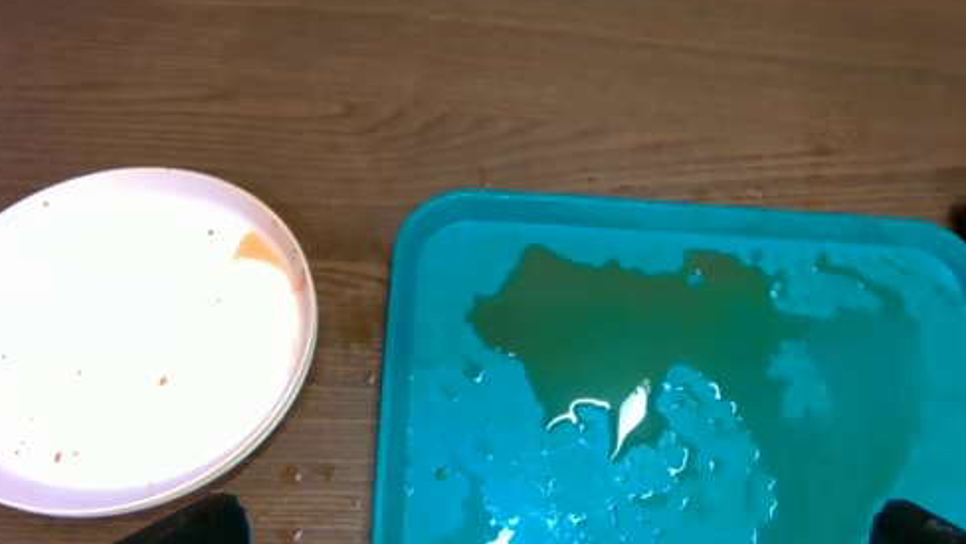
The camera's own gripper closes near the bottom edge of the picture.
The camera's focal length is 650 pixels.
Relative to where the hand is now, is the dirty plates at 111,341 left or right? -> Left.
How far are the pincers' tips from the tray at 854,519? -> Roughly 13.4 in.
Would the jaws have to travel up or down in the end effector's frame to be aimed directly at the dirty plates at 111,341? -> Down.
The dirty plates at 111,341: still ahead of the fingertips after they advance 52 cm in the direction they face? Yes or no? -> No.
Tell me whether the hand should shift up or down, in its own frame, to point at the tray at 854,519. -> Down.
